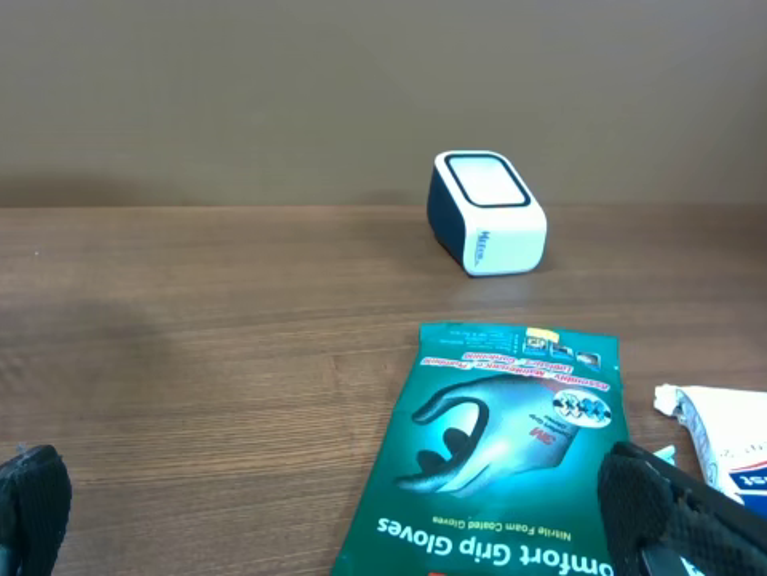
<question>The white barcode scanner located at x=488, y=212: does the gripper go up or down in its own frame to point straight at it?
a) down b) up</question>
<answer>a</answer>
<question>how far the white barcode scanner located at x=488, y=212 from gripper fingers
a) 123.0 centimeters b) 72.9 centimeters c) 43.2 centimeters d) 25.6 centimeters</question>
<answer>c</answer>
